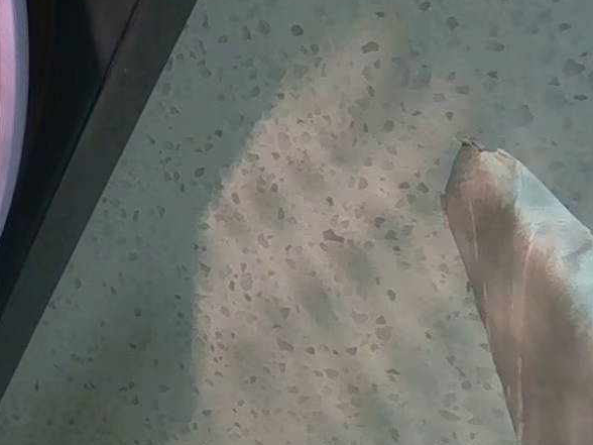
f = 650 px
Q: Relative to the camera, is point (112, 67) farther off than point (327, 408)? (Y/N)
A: N.
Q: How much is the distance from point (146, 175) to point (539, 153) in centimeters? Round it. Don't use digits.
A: Eleven centimetres.
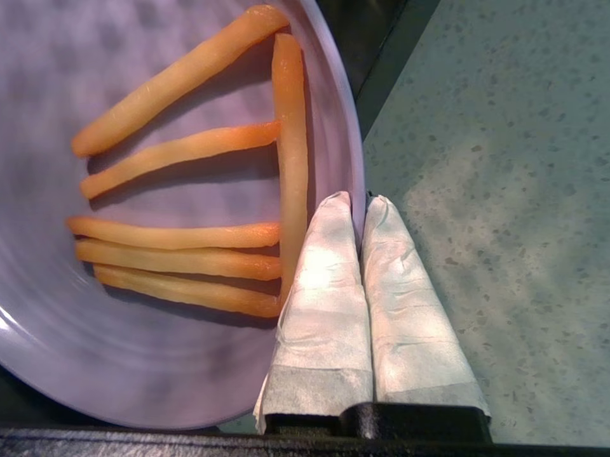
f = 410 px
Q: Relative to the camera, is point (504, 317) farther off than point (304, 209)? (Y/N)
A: Y.
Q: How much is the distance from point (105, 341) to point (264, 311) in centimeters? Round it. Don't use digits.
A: Eight centimetres.
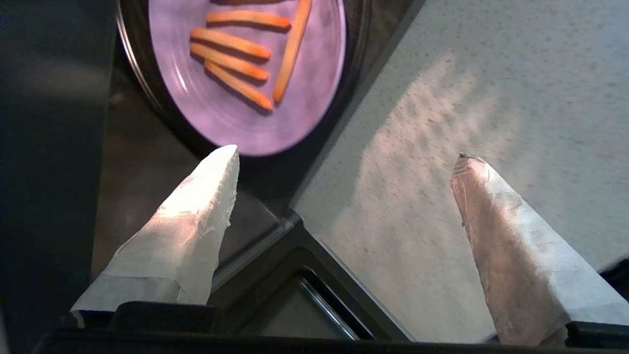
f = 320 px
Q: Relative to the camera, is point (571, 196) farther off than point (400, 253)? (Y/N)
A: N.
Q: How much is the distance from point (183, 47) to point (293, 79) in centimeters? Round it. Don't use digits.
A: Twelve centimetres.
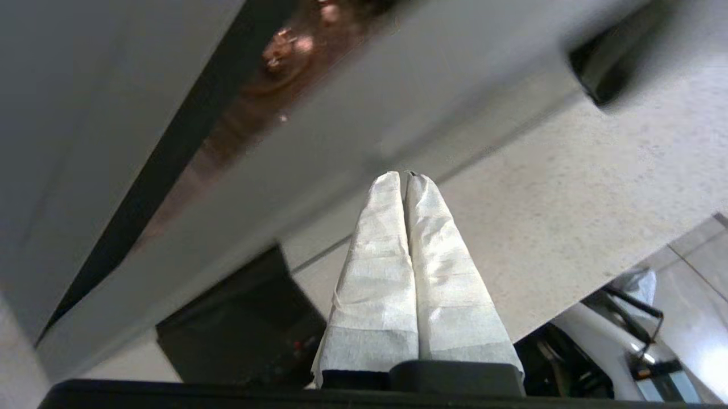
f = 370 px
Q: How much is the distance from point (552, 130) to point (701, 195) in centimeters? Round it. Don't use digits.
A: Thirteen centimetres.
